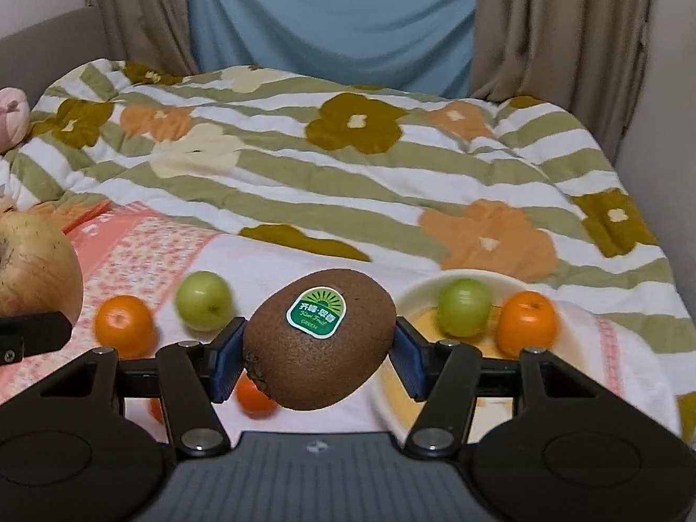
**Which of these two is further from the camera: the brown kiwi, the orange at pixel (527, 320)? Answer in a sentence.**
Comparing the brown kiwi with the orange at pixel (527, 320), the object at greater depth is the orange.

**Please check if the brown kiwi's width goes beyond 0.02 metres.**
Yes

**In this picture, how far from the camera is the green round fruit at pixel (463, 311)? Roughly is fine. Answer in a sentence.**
In camera coordinates, the green round fruit at pixel (463, 311) has a depth of 0.31 metres.

